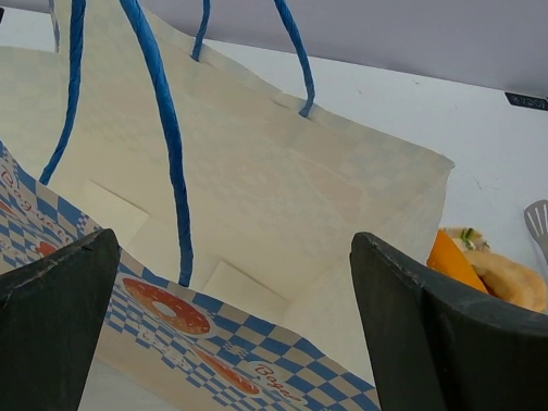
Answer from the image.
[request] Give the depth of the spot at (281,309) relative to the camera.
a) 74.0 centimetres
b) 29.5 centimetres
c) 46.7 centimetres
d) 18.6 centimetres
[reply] c
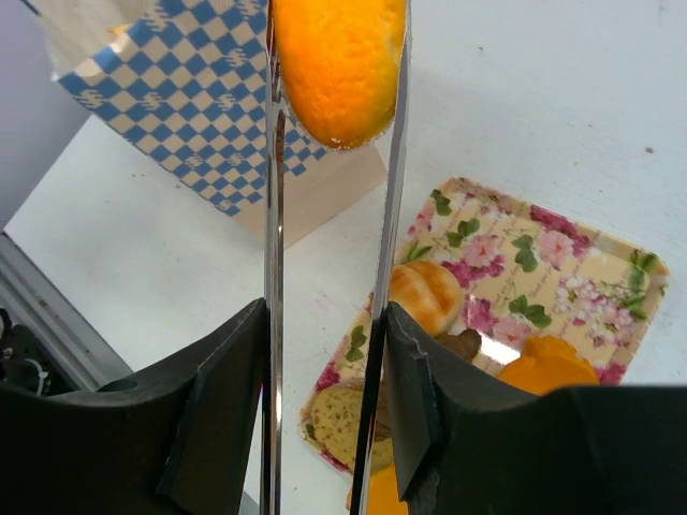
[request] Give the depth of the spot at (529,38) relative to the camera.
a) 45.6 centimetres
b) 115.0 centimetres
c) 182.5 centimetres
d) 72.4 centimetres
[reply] a
